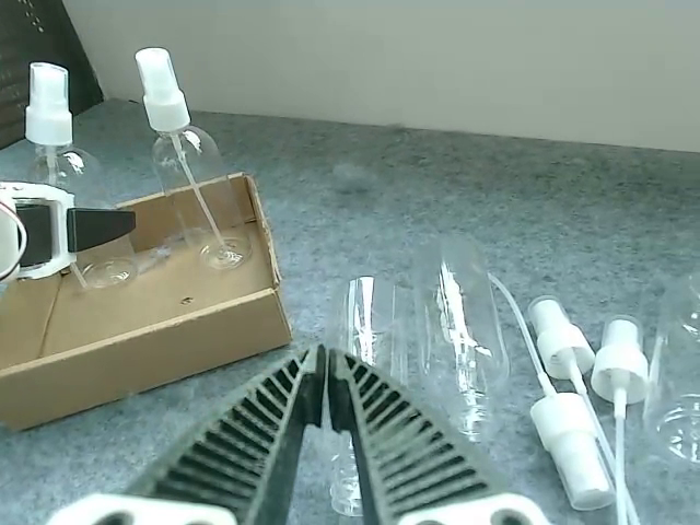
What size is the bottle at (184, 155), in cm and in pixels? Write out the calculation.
True span: about 14.5 cm
Endpoints: (139, 51), (233, 267)
Apparent span = sqrt((233 - 139)^2 + (267 - 51)^2) = 236 px
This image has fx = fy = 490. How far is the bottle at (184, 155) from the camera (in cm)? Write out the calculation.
Distance = focal length * true span / apparent span = 490 * 14.5 / 236 = 30.1 cm
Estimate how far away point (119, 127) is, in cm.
60.1
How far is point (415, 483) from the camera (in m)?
0.085
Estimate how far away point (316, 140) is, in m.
0.496
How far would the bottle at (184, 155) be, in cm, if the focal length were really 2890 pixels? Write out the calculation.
Distance = focal length * true span / apparent span = 2890 * 14.5 / 236 = 177.6 cm
